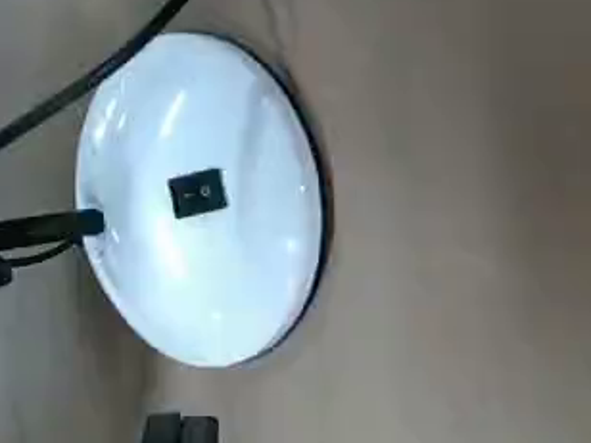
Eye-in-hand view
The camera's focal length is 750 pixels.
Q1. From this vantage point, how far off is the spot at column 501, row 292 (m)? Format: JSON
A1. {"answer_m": 0.231}

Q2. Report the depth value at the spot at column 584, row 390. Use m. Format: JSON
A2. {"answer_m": 0.220}

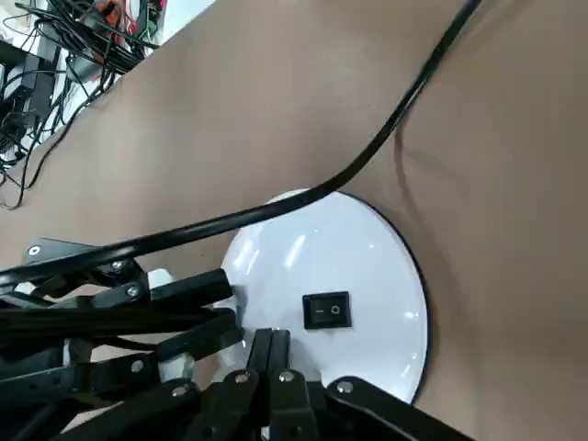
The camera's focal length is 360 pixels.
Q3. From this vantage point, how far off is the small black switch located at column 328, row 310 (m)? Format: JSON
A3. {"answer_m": 0.172}

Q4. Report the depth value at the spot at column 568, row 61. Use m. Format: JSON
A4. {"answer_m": 0.134}

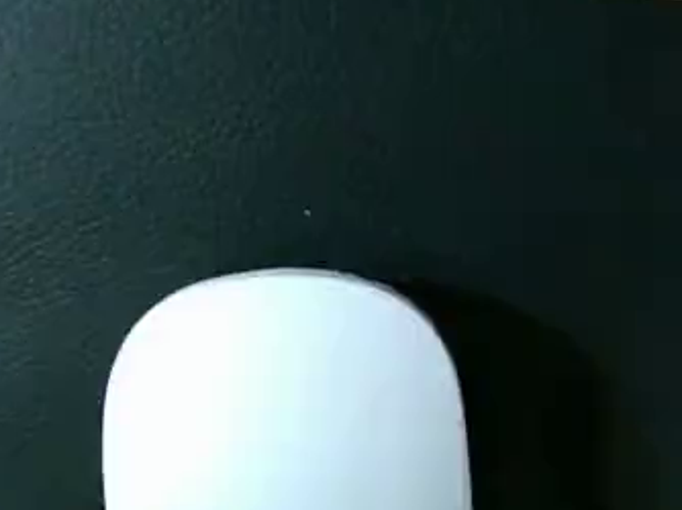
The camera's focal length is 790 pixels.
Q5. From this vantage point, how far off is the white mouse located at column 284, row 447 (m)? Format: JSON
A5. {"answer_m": 0.115}

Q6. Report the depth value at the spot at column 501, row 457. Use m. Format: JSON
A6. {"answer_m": 0.140}

